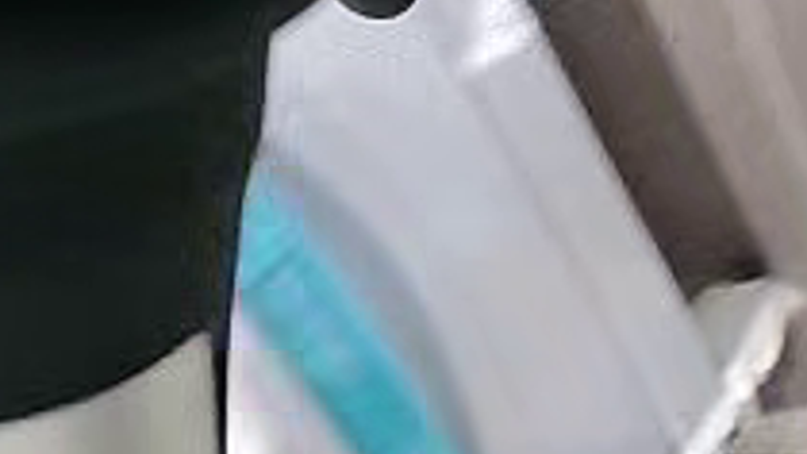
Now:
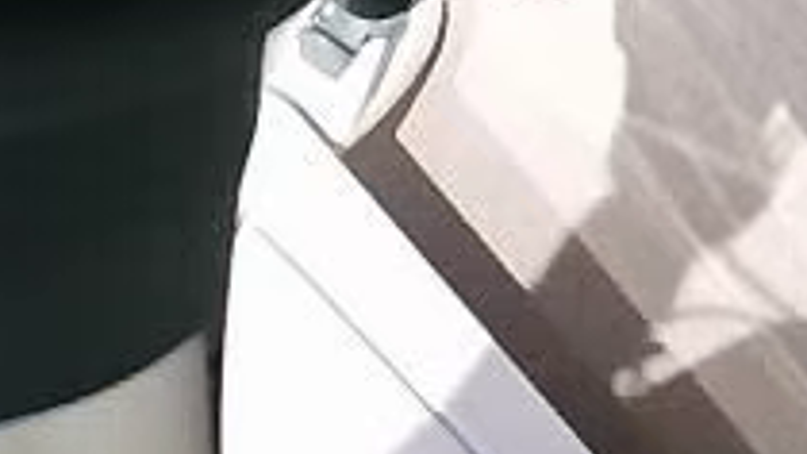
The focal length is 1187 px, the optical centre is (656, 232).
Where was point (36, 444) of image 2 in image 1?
on the gripper
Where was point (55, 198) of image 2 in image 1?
on the gripper
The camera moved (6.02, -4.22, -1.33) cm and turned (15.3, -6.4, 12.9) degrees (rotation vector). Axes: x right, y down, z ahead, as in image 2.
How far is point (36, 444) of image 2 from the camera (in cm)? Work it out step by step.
In image 1: it moves with the camera, so can't triangulate
Estimated depth ≈ 5.6 cm
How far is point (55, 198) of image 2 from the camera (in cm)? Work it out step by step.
In image 1: it moves with the camera, so can't triangulate
Estimated depth ≈ 5.1 cm
